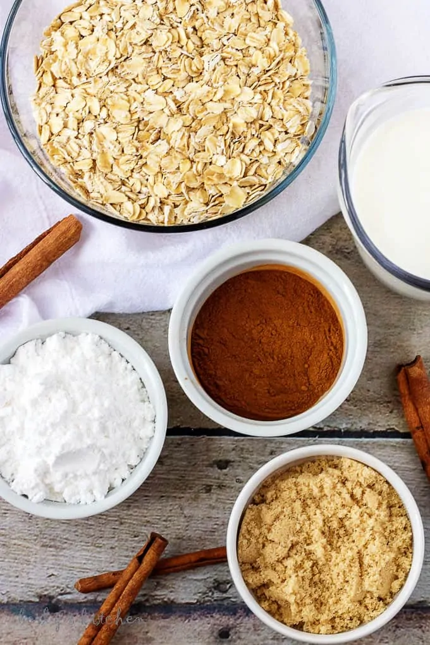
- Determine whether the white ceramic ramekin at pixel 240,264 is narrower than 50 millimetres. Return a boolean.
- False
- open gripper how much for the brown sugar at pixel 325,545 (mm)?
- 80 millimetres.
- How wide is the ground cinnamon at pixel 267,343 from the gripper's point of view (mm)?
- 71 millimetres.
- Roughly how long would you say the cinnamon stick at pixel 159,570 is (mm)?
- 75 millimetres.
